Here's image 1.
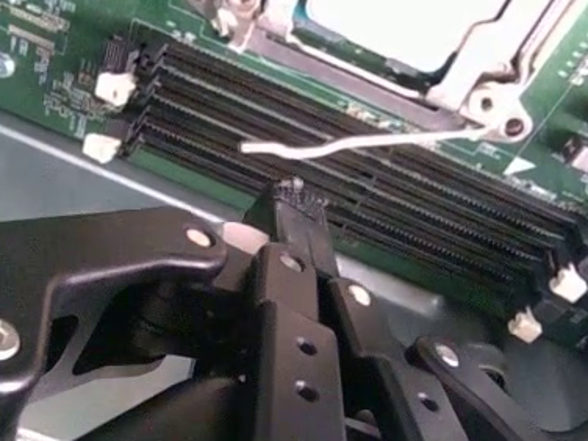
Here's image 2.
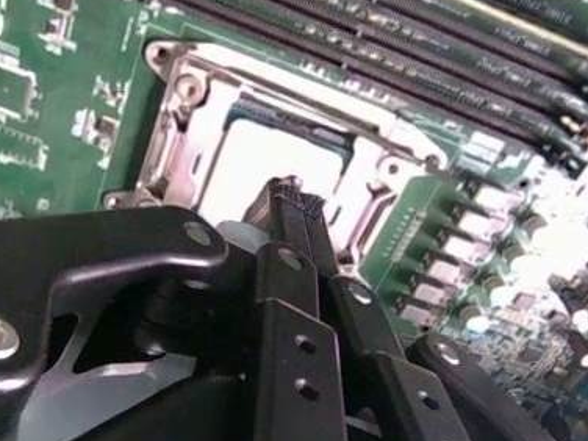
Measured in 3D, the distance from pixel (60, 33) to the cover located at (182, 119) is 5 cm.
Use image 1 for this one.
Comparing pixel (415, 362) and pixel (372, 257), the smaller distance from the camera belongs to pixel (415, 362).
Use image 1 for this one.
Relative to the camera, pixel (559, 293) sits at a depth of 19 cm.
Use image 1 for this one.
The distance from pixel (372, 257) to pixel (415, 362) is 10 cm.
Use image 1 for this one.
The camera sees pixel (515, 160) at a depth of 18 cm.
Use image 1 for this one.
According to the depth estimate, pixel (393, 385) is 10 cm from the camera.
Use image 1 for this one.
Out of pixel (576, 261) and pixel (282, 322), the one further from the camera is pixel (576, 261).
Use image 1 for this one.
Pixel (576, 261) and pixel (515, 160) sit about 3 cm from each other.
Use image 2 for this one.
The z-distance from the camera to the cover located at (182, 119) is 20 cm.
